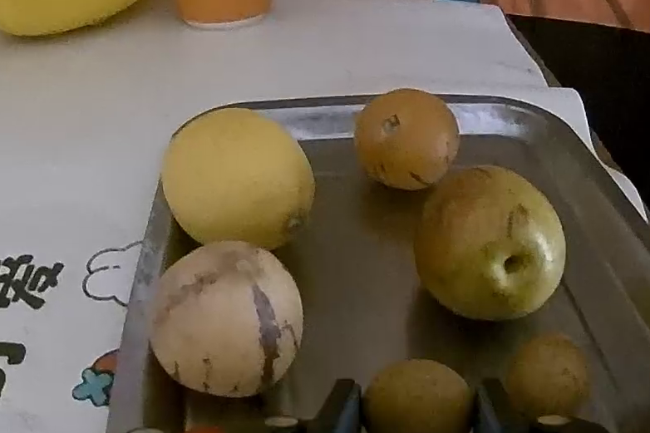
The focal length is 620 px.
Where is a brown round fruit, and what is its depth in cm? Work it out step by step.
Position in the image: (406, 138)
Endpoints: (354, 140), (459, 140)
Apparent span = 459 - 354 = 105 px
Physical span ≈ 4.7 cm
Distance = focal length * physical span / apparent span = 620 * 4.7 / 105 = 27.8 cm
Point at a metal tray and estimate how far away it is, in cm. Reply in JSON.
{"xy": [612, 200], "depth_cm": 26.8}
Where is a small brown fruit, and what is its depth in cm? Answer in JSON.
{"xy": [547, 375], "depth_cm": 17.9}
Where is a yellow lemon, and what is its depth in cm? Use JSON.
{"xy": [238, 177], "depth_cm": 21.2}
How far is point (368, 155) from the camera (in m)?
0.272
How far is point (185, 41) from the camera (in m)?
0.409
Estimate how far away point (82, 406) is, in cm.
17.2
